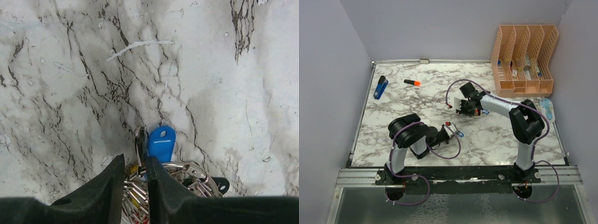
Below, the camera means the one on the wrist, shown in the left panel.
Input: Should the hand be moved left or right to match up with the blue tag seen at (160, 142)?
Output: right
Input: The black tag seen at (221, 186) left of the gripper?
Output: no
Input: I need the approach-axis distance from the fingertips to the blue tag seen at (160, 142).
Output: 0.5in
